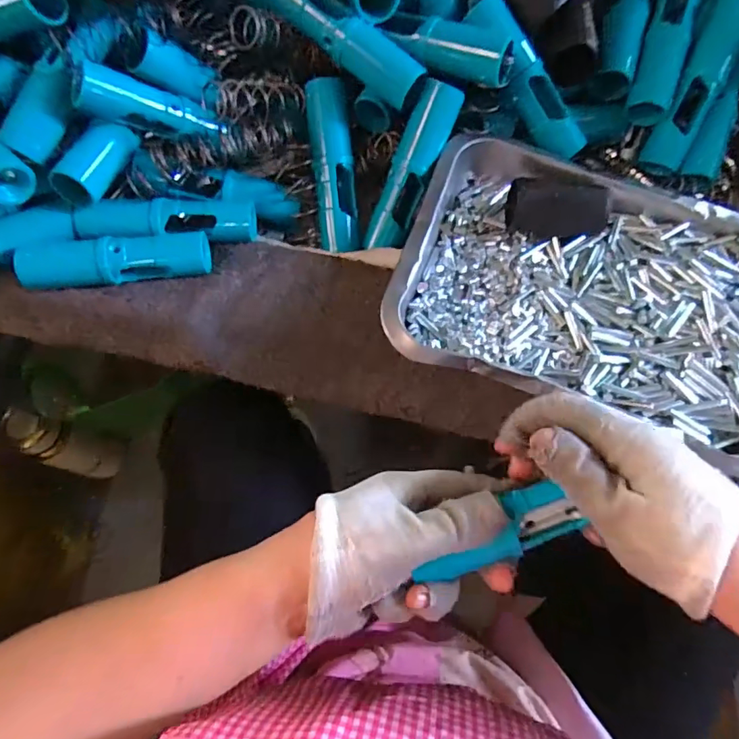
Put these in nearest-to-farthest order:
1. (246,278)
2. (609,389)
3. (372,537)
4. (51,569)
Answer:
(372,537)
(609,389)
(246,278)
(51,569)

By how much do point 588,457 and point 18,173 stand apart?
0.375m

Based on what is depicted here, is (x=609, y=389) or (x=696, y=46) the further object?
(x=696, y=46)

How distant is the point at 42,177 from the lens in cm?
32.3

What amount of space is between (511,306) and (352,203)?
13.8 cm

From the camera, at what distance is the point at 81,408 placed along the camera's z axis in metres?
0.796

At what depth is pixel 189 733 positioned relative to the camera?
0.223 meters

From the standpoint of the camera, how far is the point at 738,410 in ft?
1.009

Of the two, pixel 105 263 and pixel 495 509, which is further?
pixel 105 263

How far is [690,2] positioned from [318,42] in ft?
0.879

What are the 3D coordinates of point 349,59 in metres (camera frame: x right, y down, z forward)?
(-0.014, -0.208, 0.334)

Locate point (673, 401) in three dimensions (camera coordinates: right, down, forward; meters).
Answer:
(0.189, 0.020, 0.309)

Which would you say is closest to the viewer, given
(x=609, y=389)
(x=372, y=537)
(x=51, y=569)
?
(x=372, y=537)

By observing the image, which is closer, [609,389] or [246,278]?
[609,389]

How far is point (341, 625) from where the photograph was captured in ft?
0.815

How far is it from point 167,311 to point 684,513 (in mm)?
322

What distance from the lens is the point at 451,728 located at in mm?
237

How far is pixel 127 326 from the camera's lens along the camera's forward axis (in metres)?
0.356

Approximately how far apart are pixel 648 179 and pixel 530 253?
117 millimetres

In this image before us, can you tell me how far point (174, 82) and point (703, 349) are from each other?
15.46 inches

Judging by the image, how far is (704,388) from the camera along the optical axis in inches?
12.23

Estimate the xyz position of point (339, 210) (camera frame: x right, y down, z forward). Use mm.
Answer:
(-22, -117, 365)

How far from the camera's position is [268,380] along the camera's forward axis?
1.167ft
